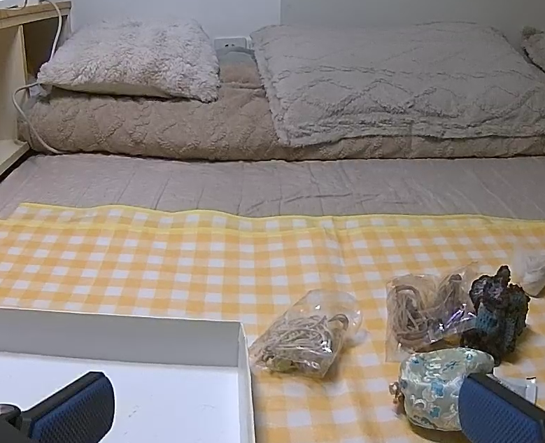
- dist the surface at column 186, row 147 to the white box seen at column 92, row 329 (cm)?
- They're about 60.0cm apart.
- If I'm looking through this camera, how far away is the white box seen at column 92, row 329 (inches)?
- Depth: 17.8in.
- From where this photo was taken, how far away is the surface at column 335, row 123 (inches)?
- I'd estimate 40.4in.
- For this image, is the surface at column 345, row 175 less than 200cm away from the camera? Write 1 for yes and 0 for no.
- 1
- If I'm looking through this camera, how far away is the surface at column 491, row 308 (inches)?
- 18.7in or so.
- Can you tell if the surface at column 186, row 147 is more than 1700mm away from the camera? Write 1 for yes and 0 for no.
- 0
